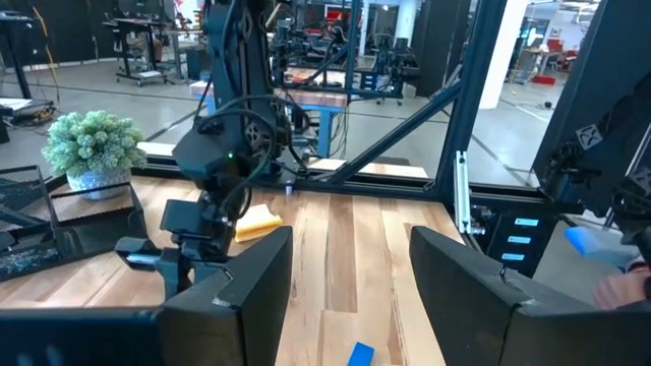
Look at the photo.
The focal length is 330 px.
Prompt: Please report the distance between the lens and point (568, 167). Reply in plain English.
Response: Roughly 63.8 centimeters from the viewpoint.

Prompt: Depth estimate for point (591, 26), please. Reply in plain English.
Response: Depth: 226.1 centimeters.

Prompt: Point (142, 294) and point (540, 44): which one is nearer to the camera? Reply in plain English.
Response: Closer: point (142, 294)

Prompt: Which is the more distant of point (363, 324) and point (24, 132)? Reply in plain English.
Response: Point (24, 132) is farther.

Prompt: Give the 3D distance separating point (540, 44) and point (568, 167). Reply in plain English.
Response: Roughly 479.6 centimeters in a straight line.

